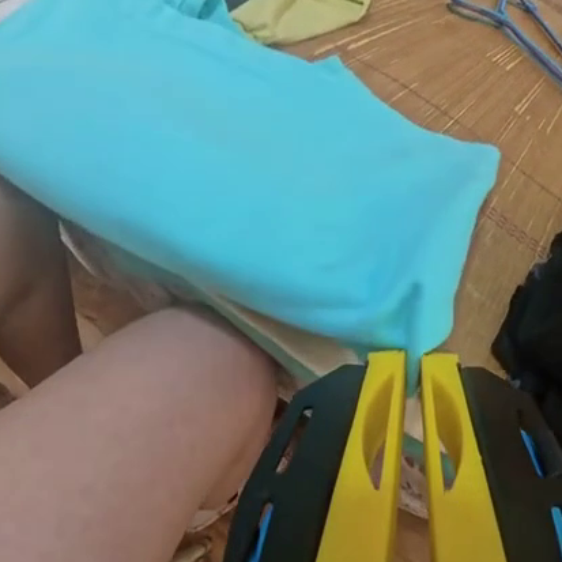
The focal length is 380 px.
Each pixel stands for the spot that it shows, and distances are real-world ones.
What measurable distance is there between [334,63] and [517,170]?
213mm

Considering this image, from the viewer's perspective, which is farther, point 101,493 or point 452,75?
point 452,75

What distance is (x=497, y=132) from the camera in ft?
1.21

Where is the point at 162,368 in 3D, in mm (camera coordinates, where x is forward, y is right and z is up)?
(219, -70, -47)

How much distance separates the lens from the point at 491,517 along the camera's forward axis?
0.05 m

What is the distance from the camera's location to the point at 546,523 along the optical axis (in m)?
0.05

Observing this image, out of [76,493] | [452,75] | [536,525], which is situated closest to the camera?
[536,525]

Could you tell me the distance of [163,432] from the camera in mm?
199

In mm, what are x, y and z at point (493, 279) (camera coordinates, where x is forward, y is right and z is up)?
(275, 168, 6)

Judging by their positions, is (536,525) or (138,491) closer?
(536,525)

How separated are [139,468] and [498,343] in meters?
0.25

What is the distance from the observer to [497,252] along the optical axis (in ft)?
0.95

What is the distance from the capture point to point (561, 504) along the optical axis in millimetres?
50

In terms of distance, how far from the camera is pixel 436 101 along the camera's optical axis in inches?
14.91

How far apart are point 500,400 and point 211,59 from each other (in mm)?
360

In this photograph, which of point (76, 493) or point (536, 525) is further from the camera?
point (76, 493)

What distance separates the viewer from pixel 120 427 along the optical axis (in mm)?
192

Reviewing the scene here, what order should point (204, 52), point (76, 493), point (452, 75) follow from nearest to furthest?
point (76, 493) → point (204, 52) → point (452, 75)

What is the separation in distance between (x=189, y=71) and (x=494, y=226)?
0.30 metres

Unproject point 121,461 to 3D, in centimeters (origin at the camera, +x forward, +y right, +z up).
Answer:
(18.3, -8.9, -8.7)

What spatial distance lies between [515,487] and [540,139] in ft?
1.52

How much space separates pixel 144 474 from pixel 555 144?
52.2 centimetres

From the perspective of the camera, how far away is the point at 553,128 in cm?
39.3
